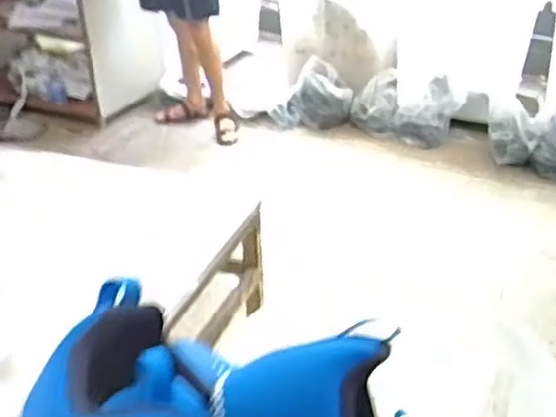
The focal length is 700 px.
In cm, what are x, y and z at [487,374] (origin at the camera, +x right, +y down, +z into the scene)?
(44.5, 35.4, 141.0)

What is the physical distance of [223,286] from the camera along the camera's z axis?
56.36 inches

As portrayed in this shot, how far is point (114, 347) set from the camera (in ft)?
1.110

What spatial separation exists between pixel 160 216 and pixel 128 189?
226 millimetres

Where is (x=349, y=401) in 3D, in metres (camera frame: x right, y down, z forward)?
(0.029, 0.080, 0.281)

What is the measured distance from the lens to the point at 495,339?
55.06 inches

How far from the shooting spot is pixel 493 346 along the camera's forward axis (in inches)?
55.13

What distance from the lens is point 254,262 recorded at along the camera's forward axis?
60.60 inches

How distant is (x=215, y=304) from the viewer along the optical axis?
1.408m

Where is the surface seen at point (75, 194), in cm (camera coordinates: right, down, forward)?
(-73.3, -3.5, 280.3)

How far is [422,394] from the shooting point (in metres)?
1.592

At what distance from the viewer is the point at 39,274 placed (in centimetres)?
256.2

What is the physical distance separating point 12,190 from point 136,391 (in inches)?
104.31

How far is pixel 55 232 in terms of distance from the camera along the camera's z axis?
2.686m
